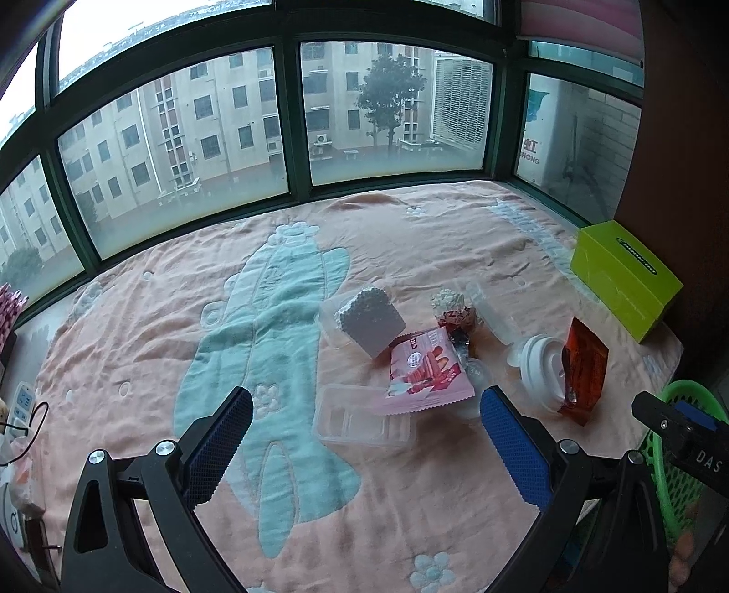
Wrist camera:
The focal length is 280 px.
Question: Tell me the distance between the camera and the surface at column 279, row 292.
(a) 120.7 cm
(b) 39.3 cm
(c) 68.8 cm
(d) 211.5 cm
Answer: (b)

Question: I want to know how far the pink blanket located at column 410, row 502 is from the camera.
(a) 4.0 cm
(b) 6.8 cm
(c) 11.6 cm
(d) 19.7 cm
Answer: (d)

Question: How far does the camera sit from the foam block located at column 372, row 319?
(a) 29.8 cm
(b) 56.6 cm
Answer: (a)

Question: Distance from the foam block located at column 372, row 319 to the pink blanket located at column 410, row 502?
(a) 18.7 cm
(b) 40.2 cm
Answer: (a)

Question: Find the real distance, not the image one, between the surface at column 483, row 348 and the surface at column 326, row 414.
(a) 10.6 cm
(b) 19.5 cm
Answer: (b)

Question: how far away is the surface at column 507, row 148 from the camera in this shot
(a) 127.1 cm
(b) 429.2 cm
(c) 233.6 cm
(d) 69.2 cm
Answer: (d)

Question: How far is the surface at column 216, row 117 from the surface at column 362, row 164?
(a) 38.5 cm
(b) 10.2 cm
(c) 15.9 cm
(d) 24.8 cm
Answer: (a)

